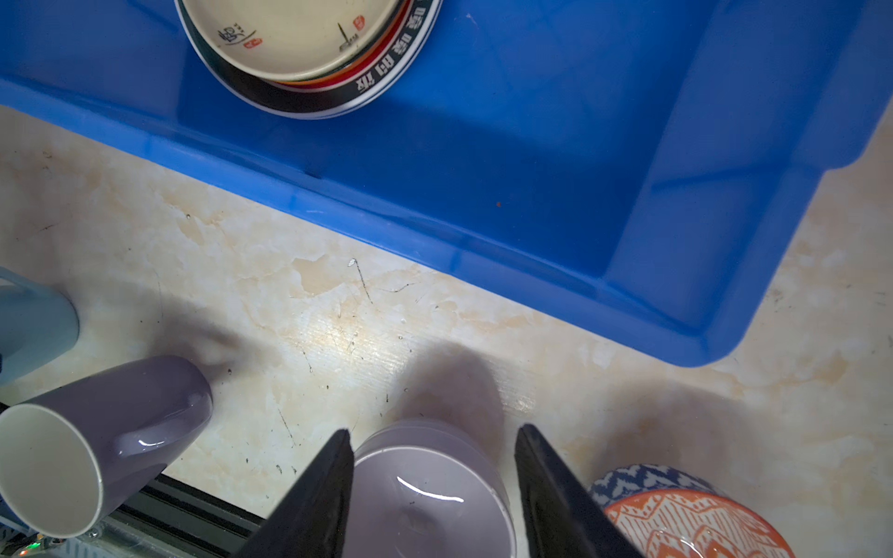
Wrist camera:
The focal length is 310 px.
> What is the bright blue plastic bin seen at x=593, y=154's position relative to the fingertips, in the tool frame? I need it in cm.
Head 10.5 centimetres right, 5.7 centimetres up and 14.7 centimetres forward.
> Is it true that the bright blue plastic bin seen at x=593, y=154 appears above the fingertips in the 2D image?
Yes.
